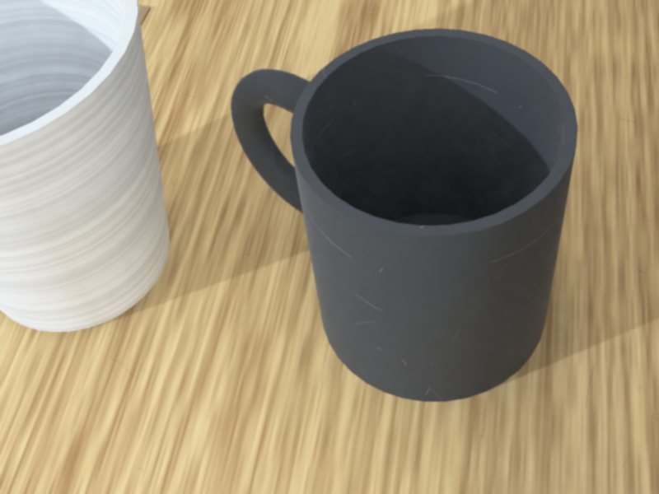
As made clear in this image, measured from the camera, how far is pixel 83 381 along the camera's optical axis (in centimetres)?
28.9

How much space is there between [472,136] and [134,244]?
105mm

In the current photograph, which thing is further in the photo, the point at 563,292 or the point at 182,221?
the point at 182,221

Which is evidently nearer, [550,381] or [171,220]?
[550,381]

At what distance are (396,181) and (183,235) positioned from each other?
7.6cm

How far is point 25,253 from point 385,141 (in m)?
0.107

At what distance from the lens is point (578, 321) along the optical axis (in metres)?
0.286

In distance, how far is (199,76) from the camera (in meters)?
0.367

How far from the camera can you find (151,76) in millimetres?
369

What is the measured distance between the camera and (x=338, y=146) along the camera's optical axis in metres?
0.268

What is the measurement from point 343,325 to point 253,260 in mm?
59

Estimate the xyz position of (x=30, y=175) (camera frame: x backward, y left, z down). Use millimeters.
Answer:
(-229, 73, -17)

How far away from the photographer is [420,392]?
27.1cm

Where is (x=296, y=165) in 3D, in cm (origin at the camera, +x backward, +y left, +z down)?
(-22.9, 0.8, -2.0)

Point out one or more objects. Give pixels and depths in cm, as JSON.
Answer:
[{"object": "mug", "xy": [423, 165], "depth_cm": 29.2}]

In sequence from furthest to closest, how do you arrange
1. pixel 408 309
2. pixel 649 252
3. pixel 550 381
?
pixel 649 252
pixel 550 381
pixel 408 309

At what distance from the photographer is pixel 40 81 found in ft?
0.989

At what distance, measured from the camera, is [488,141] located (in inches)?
10.84
